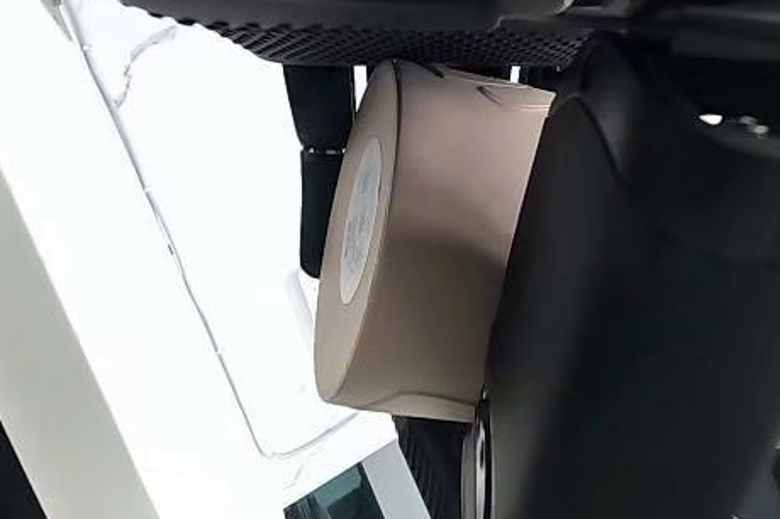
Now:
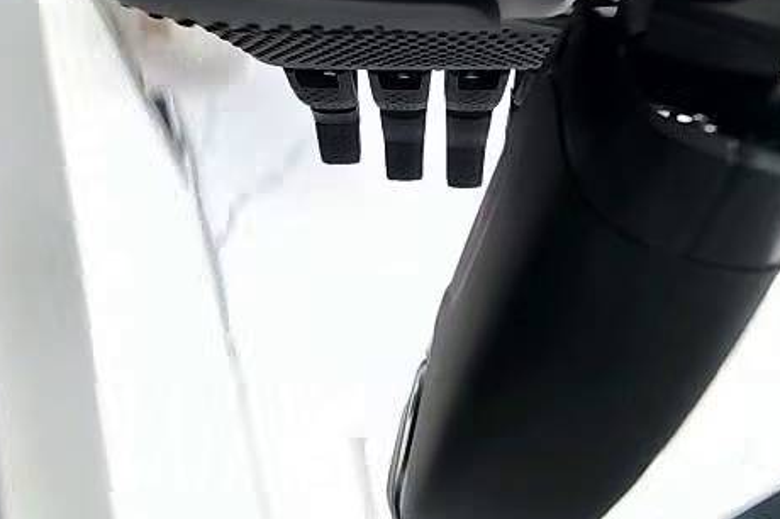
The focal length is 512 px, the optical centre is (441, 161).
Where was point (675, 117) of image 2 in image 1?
on the gripper
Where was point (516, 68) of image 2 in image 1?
on the gripper
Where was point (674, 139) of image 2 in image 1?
on the gripper
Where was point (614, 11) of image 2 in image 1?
on the gripper
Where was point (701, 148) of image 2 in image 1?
on the gripper
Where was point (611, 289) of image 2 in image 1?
on the gripper
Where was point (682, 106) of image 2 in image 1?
on the gripper
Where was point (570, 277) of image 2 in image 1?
on the gripper
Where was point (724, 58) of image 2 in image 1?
on the gripper
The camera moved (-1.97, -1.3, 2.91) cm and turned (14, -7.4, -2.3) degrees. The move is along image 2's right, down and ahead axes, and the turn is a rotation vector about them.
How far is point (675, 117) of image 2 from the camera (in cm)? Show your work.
Same point in image 1: it moves with the camera, so can't triangulate
Depth by eye ≈ 5.7 cm
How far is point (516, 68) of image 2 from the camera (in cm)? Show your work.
Same point in image 1: it moves with the camera, so can't triangulate
Depth by eye ≈ 10.7 cm
